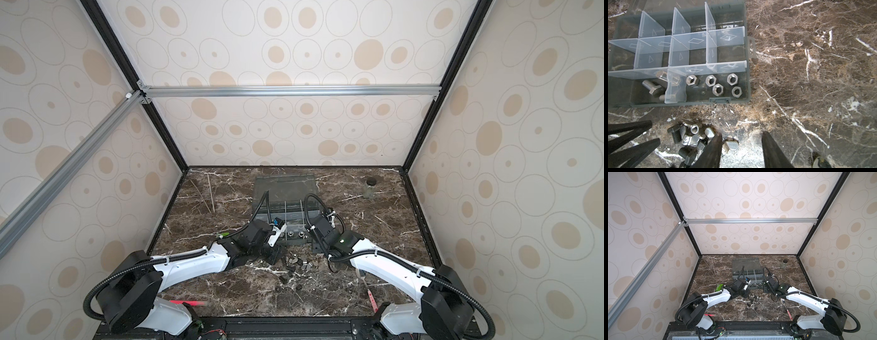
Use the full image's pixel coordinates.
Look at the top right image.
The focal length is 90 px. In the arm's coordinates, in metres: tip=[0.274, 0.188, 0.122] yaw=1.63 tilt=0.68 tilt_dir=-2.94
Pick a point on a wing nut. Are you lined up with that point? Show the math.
Wing nut: at (731, 145)
Going straight down, the gripper lands at: (747, 119)
Error right in the image ~ -0.033 m
Error up in the image ~ -0.046 m
Image right, in the arm's axes = (cos(yaw), sin(yaw)) = (cos(1.63), sin(1.63)) = (-0.059, 0.998)
Image up, in the arm's axes = (-sin(yaw), cos(yaw)) = (-0.998, -0.059)
Move = error right * image right + error up * image up = -0.033 * (-0.059, 0.998) + (-0.046) * (-0.998, -0.059) = (0.048, -0.030) m
Goal = tip + move = (0.274, 0.188) + (0.048, -0.030) = (0.322, 0.158) m
Length of the move = sqrt(0.048**2 + (-0.030)**2) = 0.057 m
Lined up (within 0.02 m)? 0.057 >= 0.02, so no
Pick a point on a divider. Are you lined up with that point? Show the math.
Divider: at (674, 93)
Going straight down, the gripper lands at: (747, 119)
Error right in the image ~ -0.140 m
Error up in the image ~ 0.050 m
Image right, in the arm's axes = (cos(yaw), sin(yaw)) = (cos(1.63), sin(1.63)) = (-0.059, 0.998)
Image up, in the arm's axes = (-sin(yaw), cos(yaw)) = (-0.998, -0.059)
Move = error right * image right + error up * image up = -0.140 * (-0.059, 0.998) + 0.050 * (-0.998, -0.059) = (-0.042, -0.143) m
Goal = tip + move = (0.274, 0.188) + (-0.042, -0.143) = (0.232, 0.045) m
Length of the move = sqrt((-0.042)**2 + (-0.143)**2) = 0.149 m
Lined up (within 0.02 m)? 0.149 >= 0.02, so no
